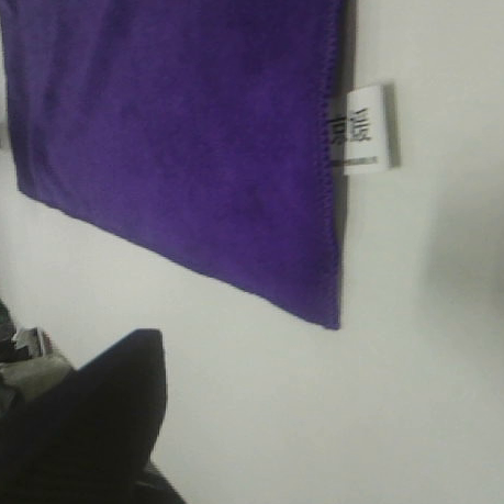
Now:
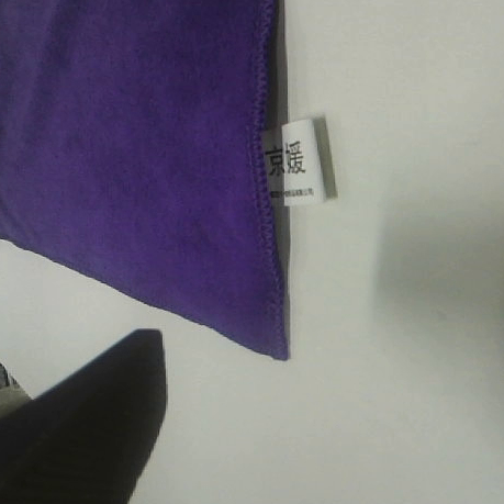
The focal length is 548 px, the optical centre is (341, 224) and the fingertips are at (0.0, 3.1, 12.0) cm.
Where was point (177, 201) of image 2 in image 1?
[233, 170]
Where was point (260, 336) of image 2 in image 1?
[312, 306]
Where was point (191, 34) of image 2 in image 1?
out of view
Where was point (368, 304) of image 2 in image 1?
[421, 278]
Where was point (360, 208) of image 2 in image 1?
[423, 178]
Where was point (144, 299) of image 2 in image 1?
[194, 267]
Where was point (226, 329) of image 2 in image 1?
[278, 299]
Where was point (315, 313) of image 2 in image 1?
[369, 284]
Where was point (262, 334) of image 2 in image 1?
[315, 304]
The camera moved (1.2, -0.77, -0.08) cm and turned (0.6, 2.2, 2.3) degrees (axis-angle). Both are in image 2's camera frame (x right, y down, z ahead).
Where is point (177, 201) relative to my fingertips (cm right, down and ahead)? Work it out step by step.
Same point in image 1: (233, 170)
Lens distortion: small
Corrected for the turn = (233, 170) rotated by (-0.6, -2.2, -2.3) degrees = (209, 180)
Shift in x = 209 - 177 = 32 px
Pixels from centre = 209 - 341 = -132 px
Depth = (focal length * move right - pixels from centre * move ahead) / shift = (548 * 1.2 - (-132) * (-0.08)) / 32 = (657.6 - 10.56) / 32 = 647.04 / 32 = 20.2 cm
Right of the camera = (x - centre x) * depth / focal length = (177 - 341) * 20.2 / 548 = -6.0 cm
Down from the camera = (y - centre y) * depth / focal length = (201 - 224) * 20.2 / 548 = -0.8 cm
From the fingertips = (right, down, depth) - fingertips = (-6.0, -0.8, 20.2) - (0.0, 3.1, 12.0) = (-6.0, -3.9, 8.2) cm
Would the fingertips close on that exact spot? no
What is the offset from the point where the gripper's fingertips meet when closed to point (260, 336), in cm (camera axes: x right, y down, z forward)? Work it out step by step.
Same point in image 1: (312, 306)
Lens distortion: small
Corrected for the turn = (312, 306) rotated by (-0.6, -2.2, -2.3) degrees = (294, 314)
Shift in x = 294 - 260 = 34 px
Pixels from centre = 294 - 341 = -47 px
Depth = (focal length * move right - pixels from centre * move ahead) / shift = (548 * 1.2 - (-47) * (-0.08)) / 34 = (657.6 - 3.76) / 34 = 653.84 / 34 = 19.2 cm
Right of the camera = (x - centre x) * depth / focal length = (260 - 341) * 19.2 / 548 = -2.8 cm
Down from the camera = (y - centre y) * depth / focal length = (336 - 224) * 19.2 / 548 = 3.9 cm
From the fingertips = (right, down, depth) - fingertips = (-2.8, 3.9, 19.2) - (0.0, 3.1, 12.0) = (-2.8, 0.8, 7.2) cm
Would the fingertips close on that exact spot? no
